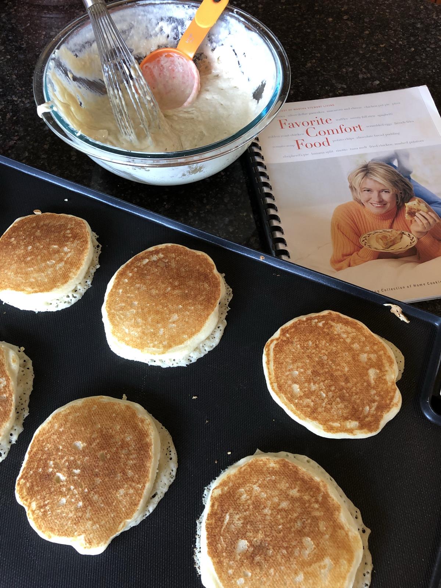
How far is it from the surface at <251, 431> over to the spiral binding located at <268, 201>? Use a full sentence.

The distance from the surface at <251, 431> to the spiral binding located at <268, 201> is 19.8 cm.

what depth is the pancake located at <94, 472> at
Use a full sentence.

The estimated depth of the pancake located at <94, 472> from the camera is 34.8 cm.

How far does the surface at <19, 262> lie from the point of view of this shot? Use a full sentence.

From the lens, the surface at <19, 262> is about 40.3 cm away.

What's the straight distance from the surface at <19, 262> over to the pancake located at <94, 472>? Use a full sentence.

The Euclidean distance from the surface at <19, 262> to the pancake located at <94, 472> measures 16.8 cm.

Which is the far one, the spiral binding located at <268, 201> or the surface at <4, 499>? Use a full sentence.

Comparing the spiral binding located at <268, 201> with the surface at <4, 499>, the object at greater depth is the spiral binding located at <268, 201>.

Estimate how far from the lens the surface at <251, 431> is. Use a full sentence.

The photo places the surface at <251, 431> at a depth of 36.7 cm.

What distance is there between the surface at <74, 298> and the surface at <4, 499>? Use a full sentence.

A straight line from the surface at <74, 298> to the surface at <4, 499> would be 14.9 cm long.

